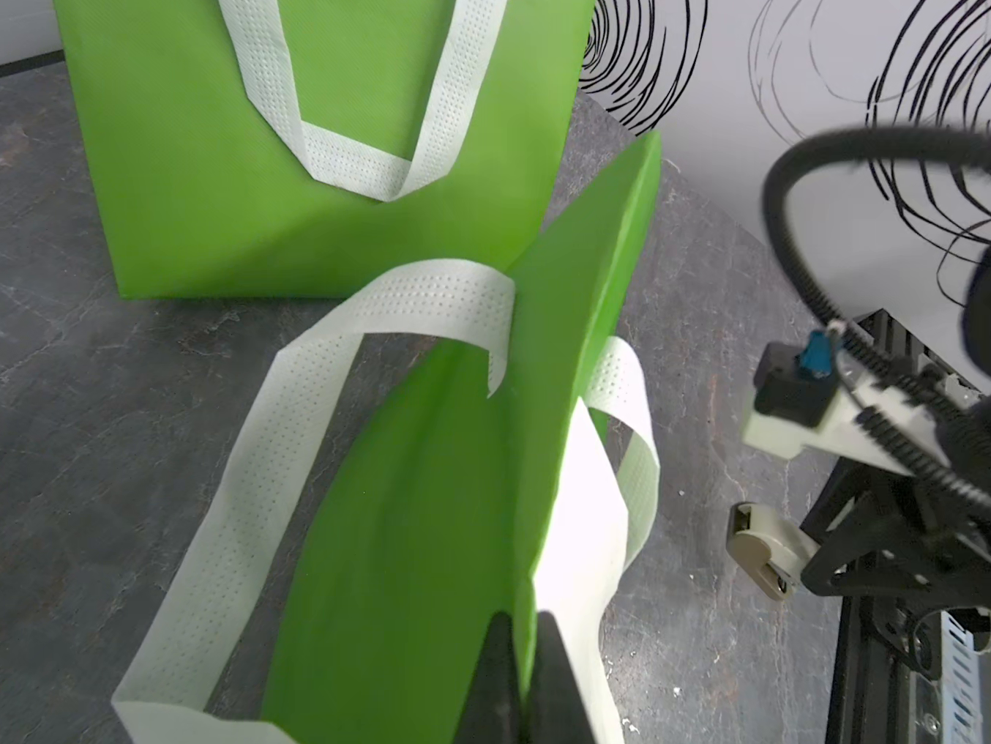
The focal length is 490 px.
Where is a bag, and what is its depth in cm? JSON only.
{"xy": [419, 107], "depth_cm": 26.1}
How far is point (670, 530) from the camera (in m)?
0.365
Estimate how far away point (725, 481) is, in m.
0.408
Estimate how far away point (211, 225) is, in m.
0.259
